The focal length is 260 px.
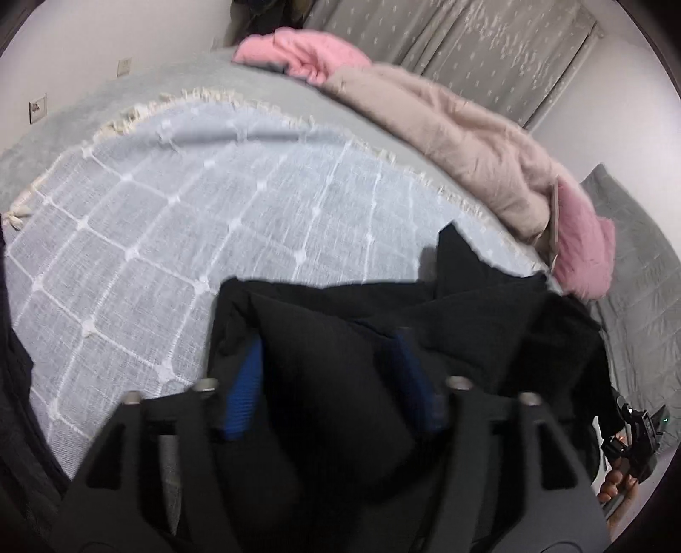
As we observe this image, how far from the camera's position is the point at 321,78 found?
23.58 inches

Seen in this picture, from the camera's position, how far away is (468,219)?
19.51 inches

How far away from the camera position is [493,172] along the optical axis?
1.942ft

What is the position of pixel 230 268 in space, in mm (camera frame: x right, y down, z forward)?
(-81, -3, 197)

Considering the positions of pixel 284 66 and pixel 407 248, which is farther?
pixel 284 66

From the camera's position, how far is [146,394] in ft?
0.38

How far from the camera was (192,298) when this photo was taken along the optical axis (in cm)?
16.8

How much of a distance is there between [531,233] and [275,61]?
91.5 cm

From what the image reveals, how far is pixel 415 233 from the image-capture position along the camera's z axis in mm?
355

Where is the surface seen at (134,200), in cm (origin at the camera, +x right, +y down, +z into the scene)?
(-18.5, -6.7, 18.5)

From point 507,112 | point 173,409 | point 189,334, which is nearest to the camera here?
point 173,409

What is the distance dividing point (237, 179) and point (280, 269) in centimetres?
12.0

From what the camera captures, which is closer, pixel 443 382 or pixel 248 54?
pixel 443 382

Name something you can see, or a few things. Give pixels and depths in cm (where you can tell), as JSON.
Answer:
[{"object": "beige quilt", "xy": [447, 140], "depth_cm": 59.5}, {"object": "grey bed", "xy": [127, 93]}, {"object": "pale blue checked blanket", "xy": [170, 221], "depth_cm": 19.3}]

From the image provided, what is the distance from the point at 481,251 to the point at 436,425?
1.488ft

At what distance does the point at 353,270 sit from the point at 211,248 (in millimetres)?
135

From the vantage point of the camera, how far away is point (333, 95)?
1.953ft

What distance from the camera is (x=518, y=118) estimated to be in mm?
1646
